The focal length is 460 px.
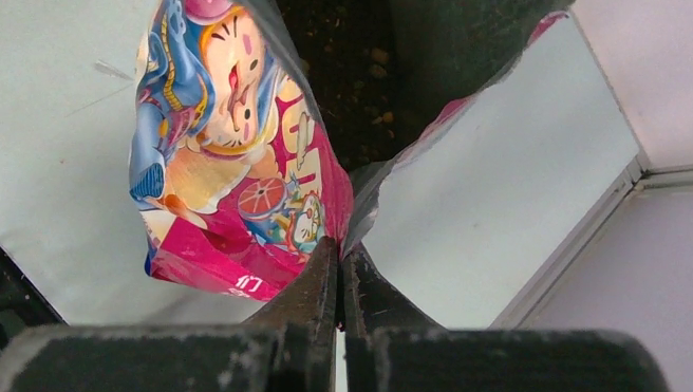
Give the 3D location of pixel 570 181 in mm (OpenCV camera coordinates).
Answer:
(304, -20, 616)

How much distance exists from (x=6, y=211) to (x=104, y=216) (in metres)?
0.068

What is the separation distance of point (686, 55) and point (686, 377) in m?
0.407

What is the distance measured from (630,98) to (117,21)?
68.6 cm

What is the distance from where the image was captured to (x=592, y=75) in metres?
0.651

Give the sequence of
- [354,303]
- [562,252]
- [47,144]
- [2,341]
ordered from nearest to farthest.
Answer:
[354,303] → [2,341] → [47,144] → [562,252]

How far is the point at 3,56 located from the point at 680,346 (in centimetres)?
67.6

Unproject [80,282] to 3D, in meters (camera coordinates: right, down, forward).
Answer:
(-0.215, 0.070, 0.363)

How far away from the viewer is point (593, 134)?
644 millimetres

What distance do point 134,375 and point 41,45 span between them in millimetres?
426

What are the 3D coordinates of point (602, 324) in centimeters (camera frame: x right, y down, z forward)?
(30.9, 15.6, 54.9)

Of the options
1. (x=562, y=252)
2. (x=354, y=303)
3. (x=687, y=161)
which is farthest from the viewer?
(x=687, y=161)

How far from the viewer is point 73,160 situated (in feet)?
1.202

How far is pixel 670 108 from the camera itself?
0.645 m

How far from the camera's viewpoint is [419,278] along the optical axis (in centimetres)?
50.0

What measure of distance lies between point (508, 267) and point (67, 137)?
486 mm

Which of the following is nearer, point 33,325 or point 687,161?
point 33,325

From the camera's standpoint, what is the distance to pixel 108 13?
0.385 meters

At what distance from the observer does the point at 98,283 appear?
1.208 ft

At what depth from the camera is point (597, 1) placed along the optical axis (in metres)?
0.626

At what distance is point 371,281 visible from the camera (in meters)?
0.103

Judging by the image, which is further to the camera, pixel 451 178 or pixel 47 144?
pixel 451 178
